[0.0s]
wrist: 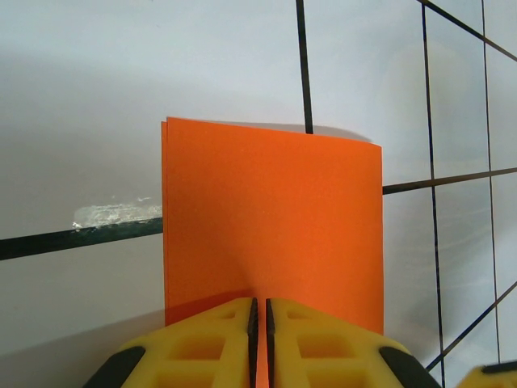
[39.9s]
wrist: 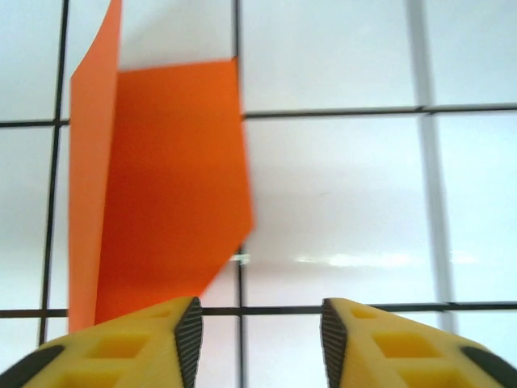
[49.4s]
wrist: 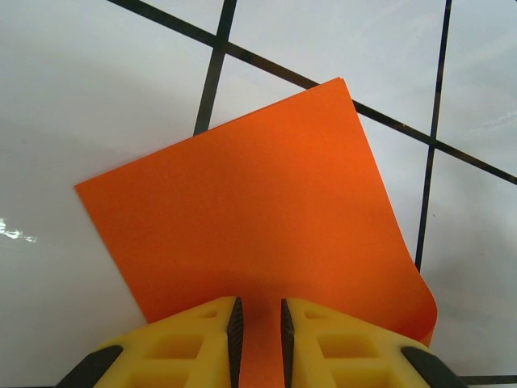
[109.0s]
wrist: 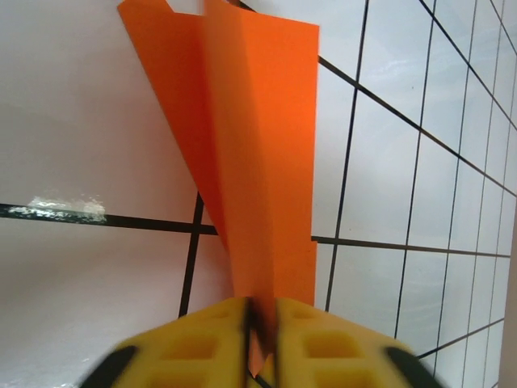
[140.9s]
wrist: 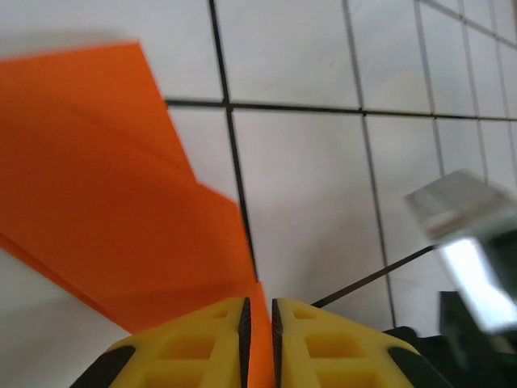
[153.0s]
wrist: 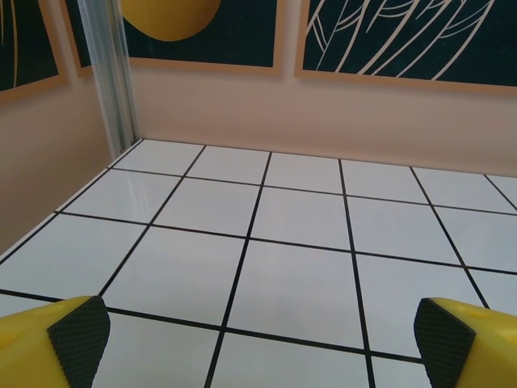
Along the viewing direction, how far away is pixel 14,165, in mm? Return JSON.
{"result_mm": 326}
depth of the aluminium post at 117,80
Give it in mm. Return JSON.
{"result_mm": 466}
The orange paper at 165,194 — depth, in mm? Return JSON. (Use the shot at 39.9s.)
{"result_mm": 167}
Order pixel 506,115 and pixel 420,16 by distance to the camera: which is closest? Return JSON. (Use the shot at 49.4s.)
{"result": "pixel 420,16"}
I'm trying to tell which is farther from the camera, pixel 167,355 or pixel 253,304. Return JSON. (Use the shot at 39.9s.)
{"result": "pixel 253,304"}
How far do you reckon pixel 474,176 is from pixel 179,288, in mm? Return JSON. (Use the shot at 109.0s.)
{"result_mm": 381}
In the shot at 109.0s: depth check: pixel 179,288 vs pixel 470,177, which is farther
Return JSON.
{"result": "pixel 470,177"}
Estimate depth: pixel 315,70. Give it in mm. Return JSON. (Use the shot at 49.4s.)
{"result_mm": 112}
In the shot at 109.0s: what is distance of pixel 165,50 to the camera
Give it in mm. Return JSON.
{"result_mm": 118}
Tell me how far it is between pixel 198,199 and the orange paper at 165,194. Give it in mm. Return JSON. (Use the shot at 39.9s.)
{"result_mm": 18}
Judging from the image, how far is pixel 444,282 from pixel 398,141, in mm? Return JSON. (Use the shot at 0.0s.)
{"result_mm": 93}
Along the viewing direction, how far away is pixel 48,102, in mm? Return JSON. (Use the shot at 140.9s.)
{"result_mm": 96}
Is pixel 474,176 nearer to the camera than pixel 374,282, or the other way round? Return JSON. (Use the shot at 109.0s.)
{"result": "pixel 374,282"}
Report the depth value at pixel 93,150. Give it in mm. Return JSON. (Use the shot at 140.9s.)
{"result_mm": 103}
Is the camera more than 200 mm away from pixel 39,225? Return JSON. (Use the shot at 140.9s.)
{"result": false}
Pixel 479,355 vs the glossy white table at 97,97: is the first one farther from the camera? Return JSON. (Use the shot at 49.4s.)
{"result": true}
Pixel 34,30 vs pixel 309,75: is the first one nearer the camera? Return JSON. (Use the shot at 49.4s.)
{"result": true}
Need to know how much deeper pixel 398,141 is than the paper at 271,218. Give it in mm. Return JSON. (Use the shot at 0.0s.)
{"result_mm": 52}
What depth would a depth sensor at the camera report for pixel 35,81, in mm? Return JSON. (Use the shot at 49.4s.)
{"result_mm": 76}
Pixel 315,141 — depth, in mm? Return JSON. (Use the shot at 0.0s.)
{"result_mm": 116}
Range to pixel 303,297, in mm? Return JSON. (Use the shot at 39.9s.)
{"result_mm": 157}
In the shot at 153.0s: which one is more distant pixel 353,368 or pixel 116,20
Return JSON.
{"result": "pixel 116,20"}
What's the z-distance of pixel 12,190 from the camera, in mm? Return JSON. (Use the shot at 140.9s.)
{"result_mm": 89}
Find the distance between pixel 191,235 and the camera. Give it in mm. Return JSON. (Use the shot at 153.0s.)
{"result_mm": 309}
